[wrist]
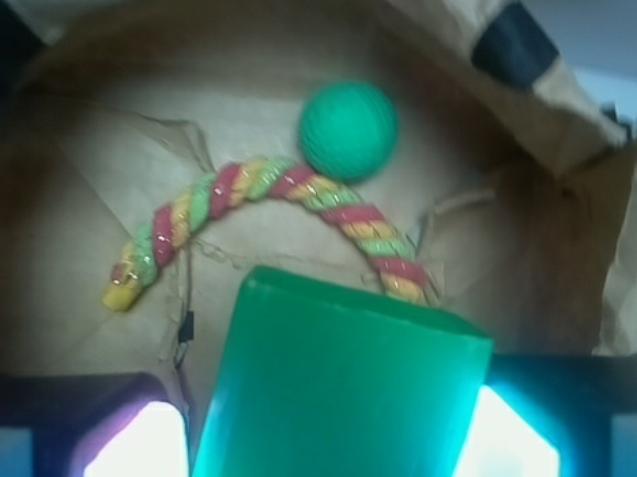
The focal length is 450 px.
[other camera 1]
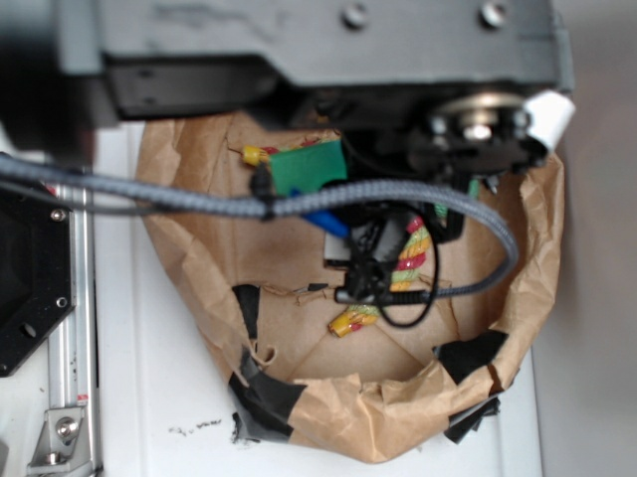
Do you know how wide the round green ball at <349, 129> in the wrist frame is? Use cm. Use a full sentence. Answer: Side to side, the width of the round green ball at <349, 129> in the wrist frame is about 4.0 centimeters.
